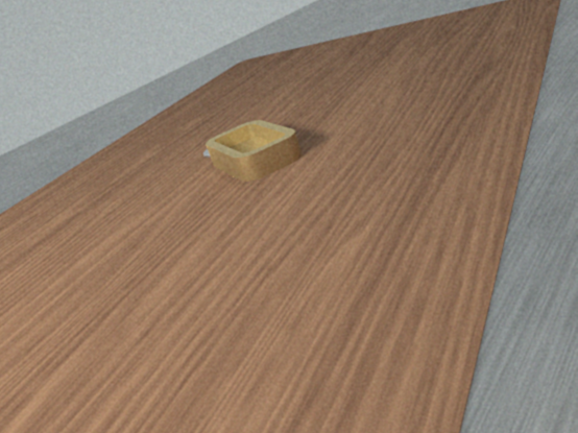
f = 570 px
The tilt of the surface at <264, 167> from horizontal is 90 deg.
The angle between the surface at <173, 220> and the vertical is 90 deg.
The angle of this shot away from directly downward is 65 deg.
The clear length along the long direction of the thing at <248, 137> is 0.065 m.
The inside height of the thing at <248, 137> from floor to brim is 0.011 m.
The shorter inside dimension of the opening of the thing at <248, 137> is 0.034 m.
